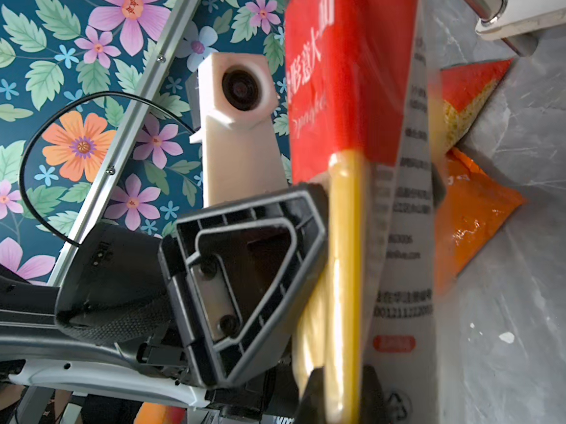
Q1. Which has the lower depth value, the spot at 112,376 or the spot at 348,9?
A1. spot at 348,9

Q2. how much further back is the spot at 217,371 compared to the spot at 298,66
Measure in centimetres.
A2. 2.5

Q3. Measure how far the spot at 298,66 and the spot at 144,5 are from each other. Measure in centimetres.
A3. 65.4

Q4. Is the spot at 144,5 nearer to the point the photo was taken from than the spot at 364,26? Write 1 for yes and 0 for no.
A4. 0

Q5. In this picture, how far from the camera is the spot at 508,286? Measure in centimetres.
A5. 27.2

